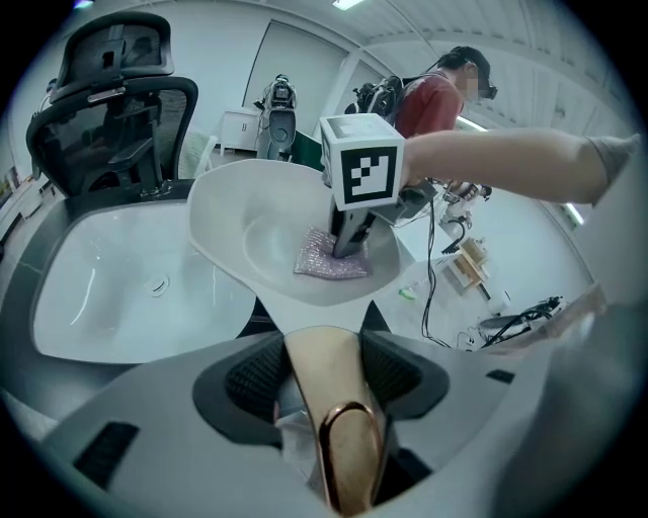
how far between the point at 310,154 and the point at 362,237
Measure in centimetres.

Straight line: 306.1 centimeters.

How far are the point at 350,194 and the point at 362,219 from each other? Measure in centimetres.

Best guess: 4.8 centimeters.

How far off is the point at 310,154 from whoever took this picture? Measure in centimetres.

The point at 310,154 sits about 256.9 centimeters away.

distance camera the point at 367,117
Measure in centimetres.

Maybe 11.2 centimeters.

What distance is the point at 350,194 from the camera at? Measure in centimetres.

Estimated at 13.5 centimeters.

